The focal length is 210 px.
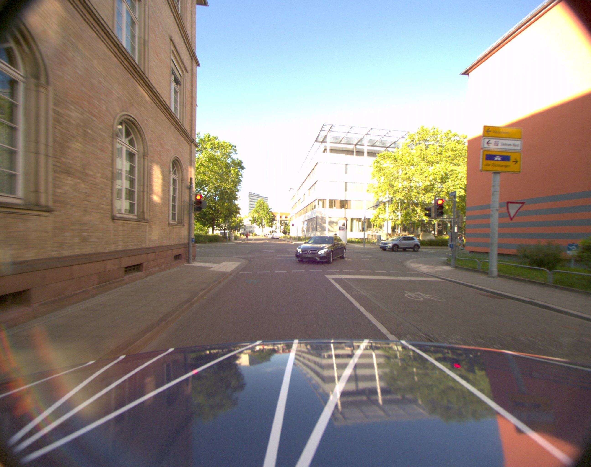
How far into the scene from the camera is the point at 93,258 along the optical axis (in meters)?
4.55

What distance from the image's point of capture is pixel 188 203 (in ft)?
31.2

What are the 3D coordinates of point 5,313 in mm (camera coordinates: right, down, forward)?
(-4340, 1158, 3091)

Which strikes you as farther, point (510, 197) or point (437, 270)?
point (510, 197)

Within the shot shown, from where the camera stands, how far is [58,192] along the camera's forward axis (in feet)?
12.4

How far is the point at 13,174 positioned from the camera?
10.7ft

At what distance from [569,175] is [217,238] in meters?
33.0

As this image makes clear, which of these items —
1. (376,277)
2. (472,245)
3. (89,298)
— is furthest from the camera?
(472,245)

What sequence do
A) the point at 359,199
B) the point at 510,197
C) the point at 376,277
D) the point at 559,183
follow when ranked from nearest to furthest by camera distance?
the point at 376,277, the point at 559,183, the point at 510,197, the point at 359,199

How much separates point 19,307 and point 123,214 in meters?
3.51

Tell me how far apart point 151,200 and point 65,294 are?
3.83 m

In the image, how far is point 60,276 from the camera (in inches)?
147

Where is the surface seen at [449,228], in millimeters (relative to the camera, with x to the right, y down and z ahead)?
(35607, -1608, 48431)

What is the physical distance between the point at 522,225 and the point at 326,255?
10007 mm

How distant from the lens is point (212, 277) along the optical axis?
24.9 feet

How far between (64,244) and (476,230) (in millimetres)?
17879

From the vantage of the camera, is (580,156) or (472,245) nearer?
(580,156)

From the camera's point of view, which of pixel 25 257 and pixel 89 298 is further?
pixel 89 298

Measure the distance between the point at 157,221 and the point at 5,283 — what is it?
4.53m

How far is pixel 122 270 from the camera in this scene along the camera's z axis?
534 cm

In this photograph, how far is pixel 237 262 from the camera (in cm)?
1176

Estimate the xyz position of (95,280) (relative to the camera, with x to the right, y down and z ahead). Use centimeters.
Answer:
(-438, 97, 453)

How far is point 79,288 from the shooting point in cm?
411
